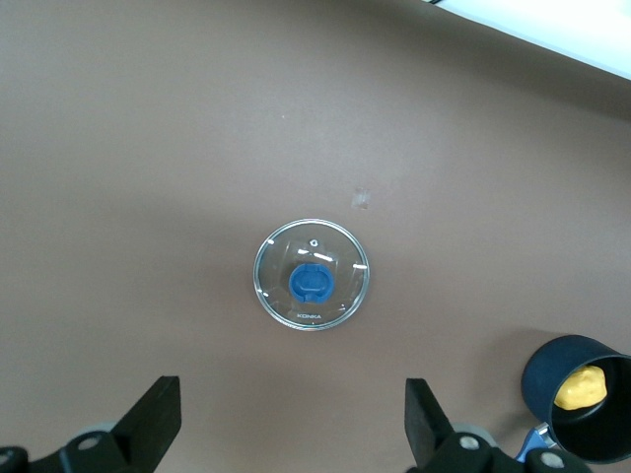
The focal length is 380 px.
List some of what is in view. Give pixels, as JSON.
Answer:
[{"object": "glass lid", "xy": [313, 275]}]

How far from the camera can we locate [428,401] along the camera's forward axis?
0.417 feet

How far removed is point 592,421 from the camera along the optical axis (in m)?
0.61

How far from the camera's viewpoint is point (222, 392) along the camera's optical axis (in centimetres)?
60.2

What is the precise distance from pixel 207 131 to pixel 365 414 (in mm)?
500

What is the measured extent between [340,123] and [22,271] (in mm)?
517

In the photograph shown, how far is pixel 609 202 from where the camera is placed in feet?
1.88

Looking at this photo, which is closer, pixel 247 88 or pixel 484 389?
pixel 247 88

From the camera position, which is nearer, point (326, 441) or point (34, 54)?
point (34, 54)

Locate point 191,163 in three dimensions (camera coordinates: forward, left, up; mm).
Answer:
(544, 181, 111)

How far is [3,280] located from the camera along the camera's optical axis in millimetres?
562

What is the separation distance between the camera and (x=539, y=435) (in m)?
0.55

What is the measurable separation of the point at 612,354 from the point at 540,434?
0.15 m

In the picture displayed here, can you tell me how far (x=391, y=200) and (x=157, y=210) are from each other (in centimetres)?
34.3

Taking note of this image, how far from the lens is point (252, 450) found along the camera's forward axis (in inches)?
24.38

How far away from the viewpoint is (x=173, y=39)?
1.697 ft

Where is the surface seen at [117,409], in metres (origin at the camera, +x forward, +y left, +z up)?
(0.600, 0.318, -0.268)

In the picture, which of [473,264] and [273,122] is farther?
[473,264]
